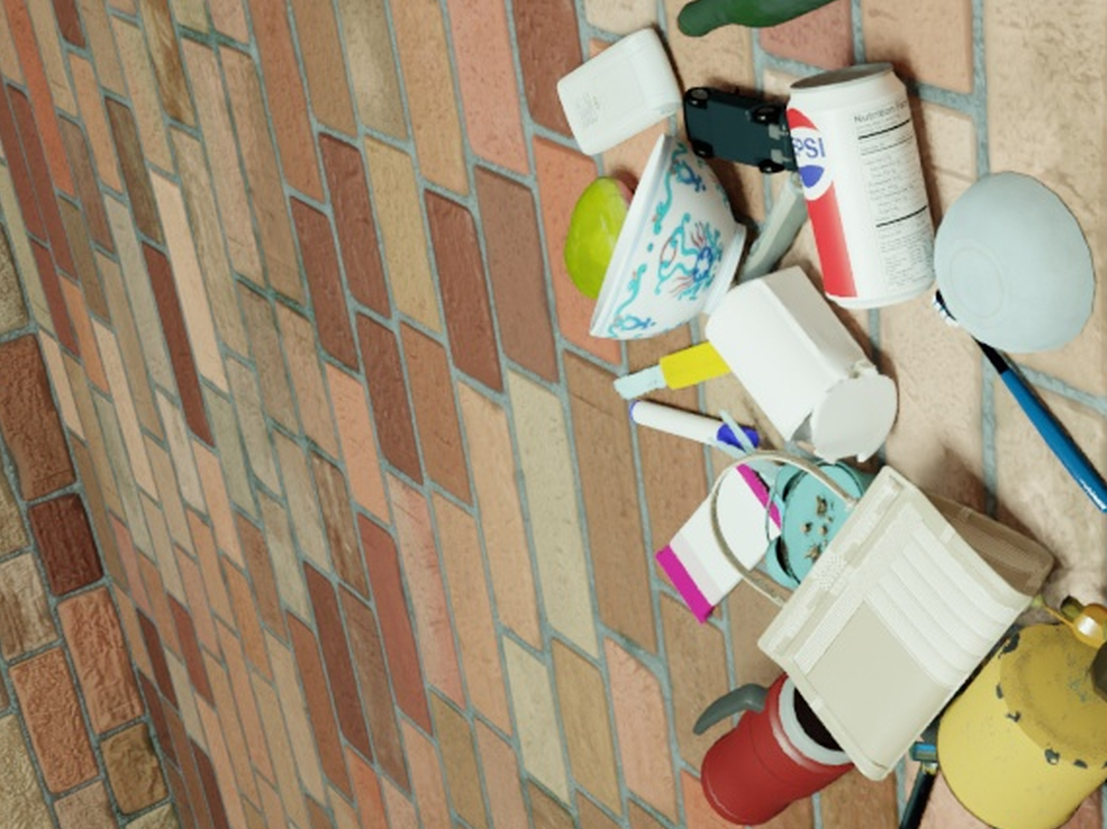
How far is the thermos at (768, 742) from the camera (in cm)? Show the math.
Opposite edges: (703, 793), (820, 720)
Physical span parallel to the image plane: about 10.3 cm
Span in pixels = sqrt((820 - 703)^2 + (793 - 720)^2) = 138 px
Focal length: about 1780 px
Distance = focal length * physical span / span in pixels = 1780 * 10.3 / 138 = 132.9 cm
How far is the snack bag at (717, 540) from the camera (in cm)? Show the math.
Opposite edges: (767, 485), (677, 593)
Physical span parallel to the image plane: about 10.9 cm
Span in pixels = sqrt((767 - 677)^2 + (593 - 485)^2) = 141 px
Distance = focal length * physical span / span in pixels = 1780 * 10.9 / 141 = 137.6 cm
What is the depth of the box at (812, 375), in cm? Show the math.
Opposite edges: (737, 285), (874, 454)
Physical span parallel to the image plane: about 14.1 cm
Span in pixels = sqrt((874 - 737)^2 + (454 - 285)^2) = 218 px
Distance = focal length * physical span / span in pixels = 1780 * 14.1 / 218 = 115.1 cm
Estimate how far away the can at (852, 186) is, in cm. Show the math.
Opposite edges: (841, 67), (887, 306)
Physical span parallel to the image plane: about 14.3 cm
Span in pixels = sqrt((887 - 841)^2 + (306 - 67)^2) = 243 px
Distance = focal length * physical span / span in pixels = 1780 * 14.3 / 243 = 104.7 cm
